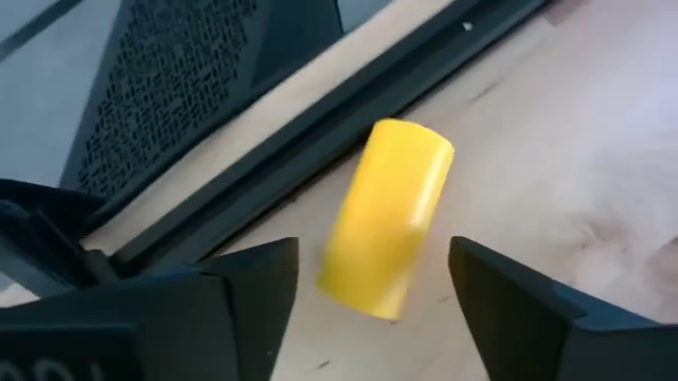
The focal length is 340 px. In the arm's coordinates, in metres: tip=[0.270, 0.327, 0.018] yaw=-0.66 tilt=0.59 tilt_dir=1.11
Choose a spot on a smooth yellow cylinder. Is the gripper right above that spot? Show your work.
Smooth yellow cylinder: pixel (385, 217)
Spot straight below the gripper: (374, 253)
Gap right in the image: about 0.004 m
Gap up in the image: about 0.011 m
Image right, in the arm's axes = (cos(yaw), sin(yaw)) = (cos(-0.66), sin(-0.66)) = (0.790, -0.613)
Image up, in the arm's axes = (-sin(yaw), cos(yaw)) = (0.613, 0.790)
Move = gap right * image right + gap up * image up = 0.004 * (0.790, -0.613) + 0.011 * (0.613, 0.790) = (0.010, 0.006) m
Target = tip + move = (0.270, 0.327) + (0.010, 0.006) = (0.280, 0.333) m
Length of the move = sqrt(0.010^2 + 0.006^2) = 0.012 m
Lined up (within 0.02 m)? 0.012 < 0.02, so yes
